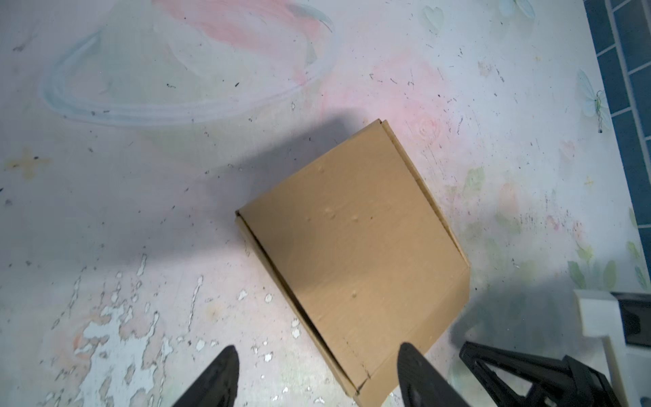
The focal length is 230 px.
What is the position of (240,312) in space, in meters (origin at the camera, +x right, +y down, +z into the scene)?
(-0.068, 0.076, 0.205)

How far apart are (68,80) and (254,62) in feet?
0.50

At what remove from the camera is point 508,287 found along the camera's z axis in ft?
1.00

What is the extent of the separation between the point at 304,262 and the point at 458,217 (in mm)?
228

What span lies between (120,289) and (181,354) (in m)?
0.07

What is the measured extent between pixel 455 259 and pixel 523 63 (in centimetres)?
37.4

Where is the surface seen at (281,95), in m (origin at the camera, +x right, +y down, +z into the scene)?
(-0.037, -0.125, 0.241)

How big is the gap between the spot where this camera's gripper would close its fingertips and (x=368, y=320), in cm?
9.9

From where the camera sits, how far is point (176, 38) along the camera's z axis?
0.22 meters

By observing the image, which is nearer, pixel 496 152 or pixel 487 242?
pixel 487 242

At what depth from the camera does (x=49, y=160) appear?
179 mm

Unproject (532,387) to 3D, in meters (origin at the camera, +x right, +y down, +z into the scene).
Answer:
(0.197, 0.140, 0.207)

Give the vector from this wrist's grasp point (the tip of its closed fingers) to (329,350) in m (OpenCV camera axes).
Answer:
(0.010, 0.041, 0.081)

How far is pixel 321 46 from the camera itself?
0.26 metres

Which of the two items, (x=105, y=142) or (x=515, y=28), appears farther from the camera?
(x=515, y=28)

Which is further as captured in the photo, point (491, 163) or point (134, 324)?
point (491, 163)

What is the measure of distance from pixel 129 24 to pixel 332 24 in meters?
0.20

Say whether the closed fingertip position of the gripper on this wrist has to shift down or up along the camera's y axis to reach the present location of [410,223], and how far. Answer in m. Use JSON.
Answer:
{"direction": "up", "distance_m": 0.050}

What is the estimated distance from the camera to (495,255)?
303 mm

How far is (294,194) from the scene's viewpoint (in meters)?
0.18

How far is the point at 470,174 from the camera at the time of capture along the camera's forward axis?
307mm

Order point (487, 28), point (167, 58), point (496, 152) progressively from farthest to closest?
point (487, 28) > point (496, 152) > point (167, 58)

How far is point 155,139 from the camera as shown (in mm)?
202

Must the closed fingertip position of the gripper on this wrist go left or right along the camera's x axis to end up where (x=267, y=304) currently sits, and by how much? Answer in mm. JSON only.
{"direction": "left", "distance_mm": 45}

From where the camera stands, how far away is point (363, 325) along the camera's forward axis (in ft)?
0.59

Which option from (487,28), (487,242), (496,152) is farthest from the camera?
(487,28)

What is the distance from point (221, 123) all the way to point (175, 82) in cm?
5.1
